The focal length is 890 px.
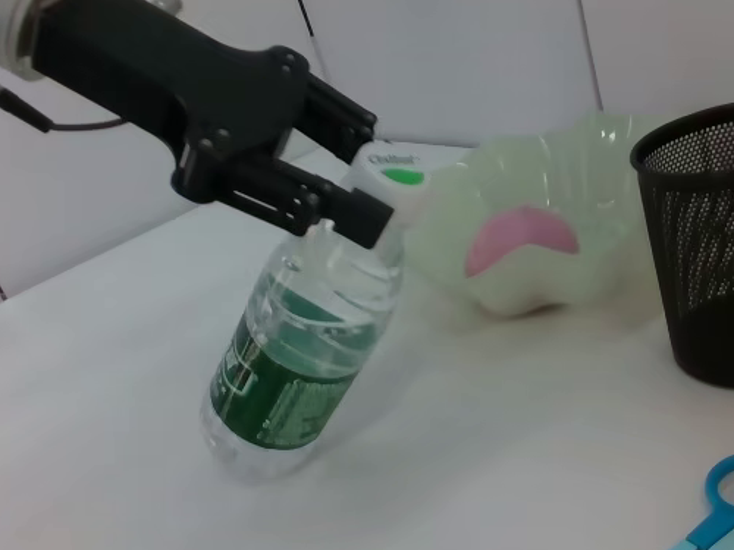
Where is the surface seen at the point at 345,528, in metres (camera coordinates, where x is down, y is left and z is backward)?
(0.111, 0.009, -0.387)

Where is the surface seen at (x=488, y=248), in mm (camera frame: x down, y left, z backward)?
(-15, -69, -501)

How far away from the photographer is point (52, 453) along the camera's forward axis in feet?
1.781

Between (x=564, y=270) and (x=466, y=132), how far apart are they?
407mm

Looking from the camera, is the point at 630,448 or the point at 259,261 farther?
the point at 259,261

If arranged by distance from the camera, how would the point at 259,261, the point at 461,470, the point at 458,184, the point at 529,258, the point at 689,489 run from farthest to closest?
the point at 259,261
the point at 458,184
the point at 529,258
the point at 461,470
the point at 689,489

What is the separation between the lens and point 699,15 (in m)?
0.572

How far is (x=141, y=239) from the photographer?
0.902 metres

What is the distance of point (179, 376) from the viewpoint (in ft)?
1.916

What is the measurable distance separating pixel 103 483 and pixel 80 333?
24.6 centimetres

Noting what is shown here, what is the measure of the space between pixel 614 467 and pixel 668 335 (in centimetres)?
10.4

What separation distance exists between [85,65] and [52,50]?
13mm

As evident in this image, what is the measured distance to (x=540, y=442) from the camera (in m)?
0.397

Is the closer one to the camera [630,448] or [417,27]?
[630,448]

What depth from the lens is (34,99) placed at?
0.864 m

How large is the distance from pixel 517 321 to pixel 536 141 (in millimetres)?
180

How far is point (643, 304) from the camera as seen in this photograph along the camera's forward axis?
478mm

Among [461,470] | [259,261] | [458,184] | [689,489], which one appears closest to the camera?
[689,489]

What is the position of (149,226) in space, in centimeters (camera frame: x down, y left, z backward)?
(-5.1, 22.8, -94.4)

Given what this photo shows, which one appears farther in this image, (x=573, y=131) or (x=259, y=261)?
(x=259, y=261)

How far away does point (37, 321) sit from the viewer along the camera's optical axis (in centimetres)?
77.1

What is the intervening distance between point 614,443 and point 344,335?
4.95 inches

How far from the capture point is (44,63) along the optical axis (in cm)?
33.3
